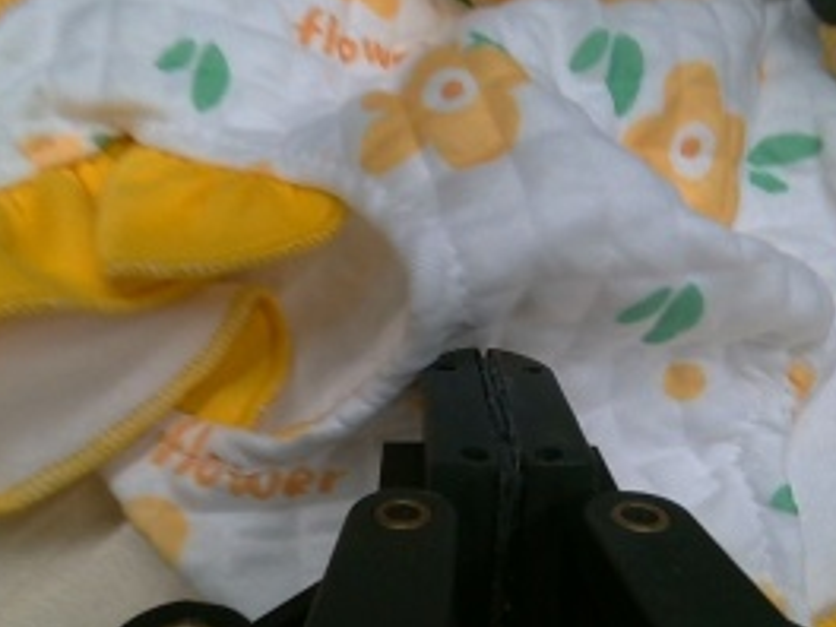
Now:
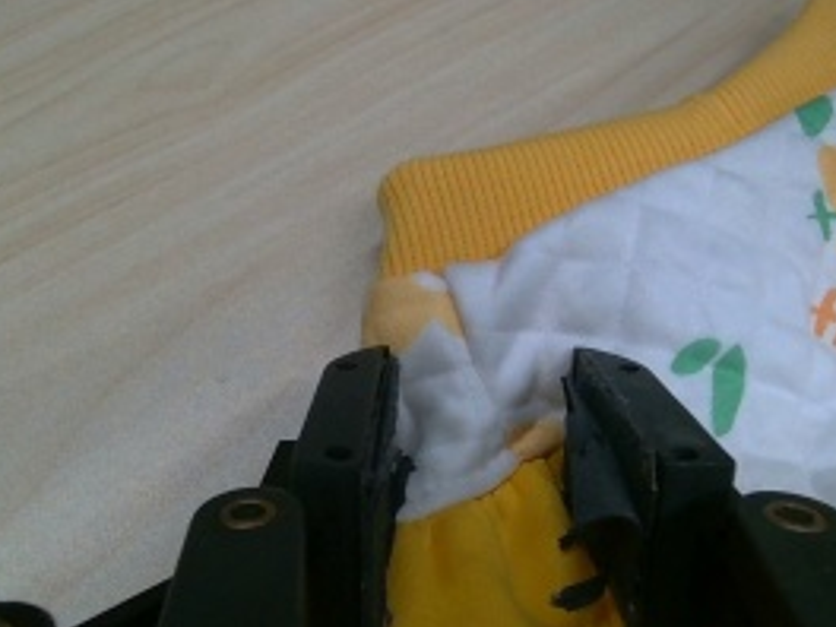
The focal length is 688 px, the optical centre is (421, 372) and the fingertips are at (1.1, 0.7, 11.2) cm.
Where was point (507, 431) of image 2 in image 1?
[20, 142]
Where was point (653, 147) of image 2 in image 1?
out of view
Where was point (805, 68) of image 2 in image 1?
out of view
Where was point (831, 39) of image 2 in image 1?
out of view
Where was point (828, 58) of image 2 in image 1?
out of view
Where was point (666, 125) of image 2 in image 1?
out of view
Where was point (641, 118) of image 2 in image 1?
out of view
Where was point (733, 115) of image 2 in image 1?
out of view
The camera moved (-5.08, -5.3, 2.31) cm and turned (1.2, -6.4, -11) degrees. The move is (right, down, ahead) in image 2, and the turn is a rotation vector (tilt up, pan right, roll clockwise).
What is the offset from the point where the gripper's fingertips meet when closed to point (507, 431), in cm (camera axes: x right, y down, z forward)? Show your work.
Match in image 1: (20, 142)
Lens distortion: small
With the camera's turn undone = (20, 142) rotated by (-1.2, 6.4, 11) degrees = (165, 109)
Disparity in x = 165 - 507 = -342 px
Pixels from centre = 165 - 421 = -256 px
Depth = (focal length * move right - pixels from centre * move ahead) / disparity = (688 * (-5.08) - (-256) * 2.31) / (-342) = (-3495.04 - (-591.36)) / (-342) = -2903.68 / (-342) = 8.5 cm
Right of the camera = (x - centre x) * depth / focal length = (507 - 421) * 8.5 / 688 = 1.1 cm
Down from the camera = (y - centre y) * depth / focal length = (431 - 372) * 8.5 / 688 = 0.7 cm
Offset = (right, down, depth) - fingertips = (1.1, 0.7, 8.5) - (1.1, 0.7, 11.2) = (0.0, 0.0, -2.7) cm
Between the fingers? maybe
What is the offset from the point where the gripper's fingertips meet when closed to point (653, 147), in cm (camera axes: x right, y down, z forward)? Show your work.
Match in image 1: out of view, so can't triangulate
Depth ≈ 10.4 cm
Right of the camera = (x - centre x) * depth / focal length = (653 - 421) * 10.4 / 688 = 3.5 cm
Down from the camera = (y - centre y) * depth / focal length = (147 - 372) * 10.4 / 688 = -3.4 cm
Offset = (right, down, depth) - fingertips = (3.5, -3.4, 10.4) - (1.1, 0.7, 11.2) = (2.4, -4.1, -0.8) cm
Between the fingers? no
